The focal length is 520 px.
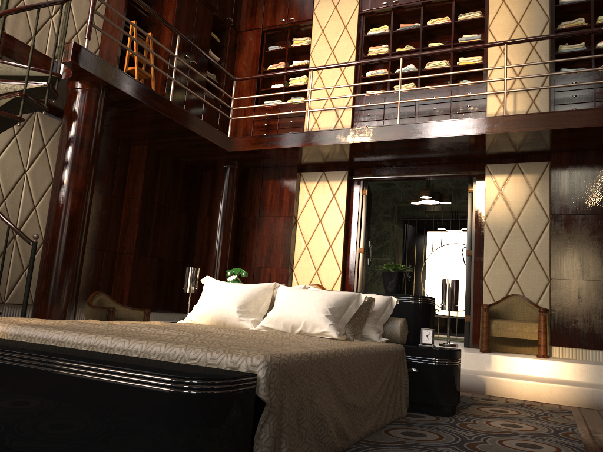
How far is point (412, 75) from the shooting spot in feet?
20.0

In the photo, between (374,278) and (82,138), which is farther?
(374,278)

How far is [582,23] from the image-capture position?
5.39m

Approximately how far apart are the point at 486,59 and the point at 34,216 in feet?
15.9

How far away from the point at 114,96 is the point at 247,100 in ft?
8.44

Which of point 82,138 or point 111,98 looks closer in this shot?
point 82,138

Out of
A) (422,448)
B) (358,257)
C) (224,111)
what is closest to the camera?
(422,448)

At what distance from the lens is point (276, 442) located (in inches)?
58.3

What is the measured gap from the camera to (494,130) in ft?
15.3

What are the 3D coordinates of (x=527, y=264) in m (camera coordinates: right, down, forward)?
(2.18, 0.37, 5.03)

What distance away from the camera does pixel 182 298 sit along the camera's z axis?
20.9ft

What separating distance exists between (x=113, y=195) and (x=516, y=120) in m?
4.12

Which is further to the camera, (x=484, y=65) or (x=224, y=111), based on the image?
(x=224, y=111)

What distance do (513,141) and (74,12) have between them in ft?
14.6

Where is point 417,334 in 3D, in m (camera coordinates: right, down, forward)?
(0.71, 0.66, 3.18)

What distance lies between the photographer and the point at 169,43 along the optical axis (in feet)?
19.3

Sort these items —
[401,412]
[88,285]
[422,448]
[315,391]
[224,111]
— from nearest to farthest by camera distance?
[315,391]
[422,448]
[401,412]
[88,285]
[224,111]

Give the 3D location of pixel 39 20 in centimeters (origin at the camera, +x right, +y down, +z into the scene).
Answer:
(-242, -190, 483)

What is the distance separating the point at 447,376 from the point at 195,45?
4080 millimetres

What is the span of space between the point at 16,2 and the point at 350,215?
387cm

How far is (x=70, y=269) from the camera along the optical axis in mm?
4004

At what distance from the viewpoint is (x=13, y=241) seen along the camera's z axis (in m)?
4.60

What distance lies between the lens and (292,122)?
21.3ft
